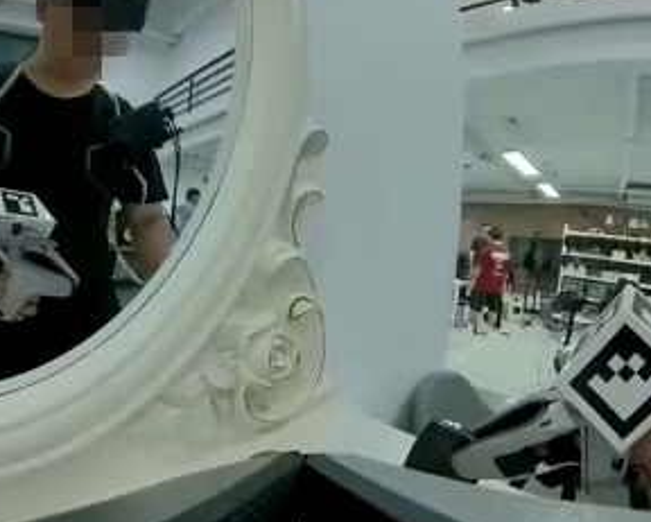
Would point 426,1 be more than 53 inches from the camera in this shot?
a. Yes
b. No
b
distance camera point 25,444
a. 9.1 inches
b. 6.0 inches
b
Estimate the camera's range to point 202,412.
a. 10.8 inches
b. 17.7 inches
a
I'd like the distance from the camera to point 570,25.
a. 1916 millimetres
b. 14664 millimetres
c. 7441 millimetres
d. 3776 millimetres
a
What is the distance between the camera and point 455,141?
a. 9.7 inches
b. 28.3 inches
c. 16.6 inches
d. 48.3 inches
b
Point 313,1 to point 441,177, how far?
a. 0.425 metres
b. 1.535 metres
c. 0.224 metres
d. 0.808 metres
a
